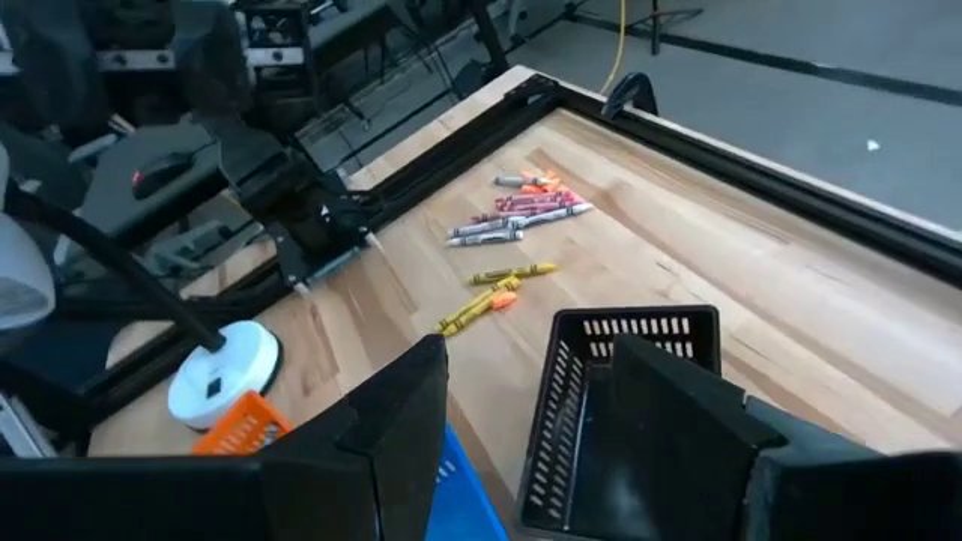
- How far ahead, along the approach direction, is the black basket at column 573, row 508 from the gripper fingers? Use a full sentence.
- The forward offset of the black basket at column 573, row 508 from the gripper's fingertips along the gripper's axis is 14.9 centimetres.
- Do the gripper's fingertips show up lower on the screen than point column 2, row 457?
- No.
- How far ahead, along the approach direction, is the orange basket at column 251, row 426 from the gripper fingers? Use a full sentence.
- The forward offset of the orange basket at column 251, row 426 from the gripper's fingertips along the gripper's axis is 26.5 centimetres.
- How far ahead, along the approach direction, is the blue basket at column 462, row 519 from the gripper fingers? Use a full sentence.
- The forward offset of the blue basket at column 462, row 519 from the gripper's fingertips along the gripper's axis is 16.4 centimetres.
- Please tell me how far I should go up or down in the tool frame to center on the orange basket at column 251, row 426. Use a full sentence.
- The TCP, moving up or down in the gripper frame to center on the orange basket at column 251, row 426, needs to go 23.2 centimetres down.
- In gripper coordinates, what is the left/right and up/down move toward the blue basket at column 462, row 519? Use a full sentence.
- The in-plane displacement from the gripper axis to the blue basket at column 462, row 519 amounts to 3.1 centimetres left and 23.1 centimetres down.
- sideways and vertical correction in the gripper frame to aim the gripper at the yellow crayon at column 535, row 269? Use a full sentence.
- In the gripper's own frame, pointing the fingers straight at the yellow crayon at column 535, row 269 calls for a shift of 3.3 centimetres right and 11.1 centimetres down.
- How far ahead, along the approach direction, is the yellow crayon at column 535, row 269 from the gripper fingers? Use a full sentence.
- The forward offset of the yellow crayon at column 535, row 269 from the gripper's fingertips along the gripper's axis is 34.9 centimetres.
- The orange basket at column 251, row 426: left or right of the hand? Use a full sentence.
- To bring the tool in line with the orange basket at column 251, row 426, nudge it left.
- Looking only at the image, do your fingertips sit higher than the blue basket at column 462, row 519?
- Yes.
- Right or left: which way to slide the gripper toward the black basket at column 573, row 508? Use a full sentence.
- From the hand's current position, the black basket at column 573, row 508 is to the right.
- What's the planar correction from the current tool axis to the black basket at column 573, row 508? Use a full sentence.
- The alignment correction needed for the black basket at column 573, row 508 in the gripper frame is 4.4 centimetres right and 20.5 centimetres down.
